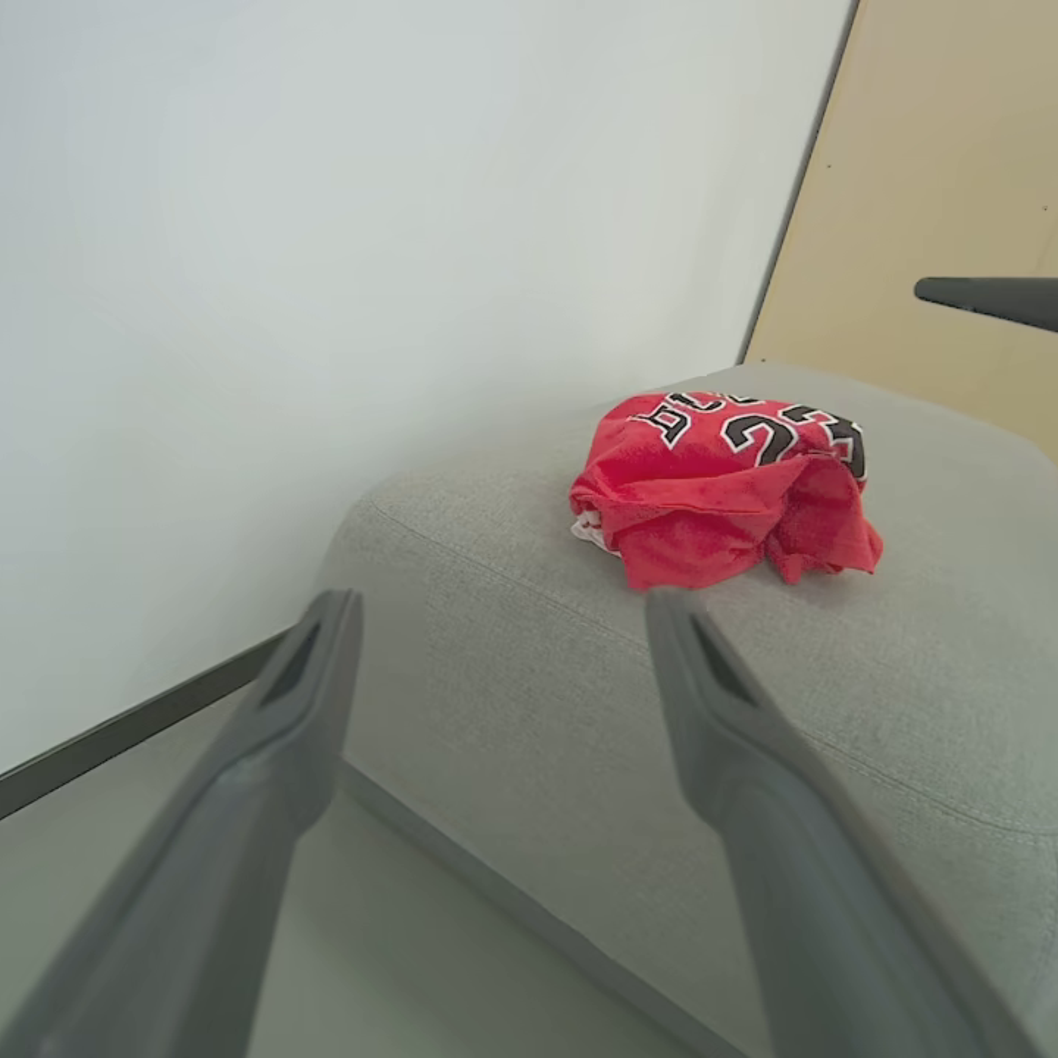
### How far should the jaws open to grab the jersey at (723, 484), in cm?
Something like 11.9 centimeters.

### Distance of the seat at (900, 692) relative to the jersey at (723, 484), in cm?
About 15.3 centimeters.

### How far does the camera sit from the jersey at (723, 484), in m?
About 0.425 meters.

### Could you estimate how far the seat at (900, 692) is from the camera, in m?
Looks like 0.406 meters.

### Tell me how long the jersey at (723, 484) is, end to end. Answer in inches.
Maybe 7.2 inches.

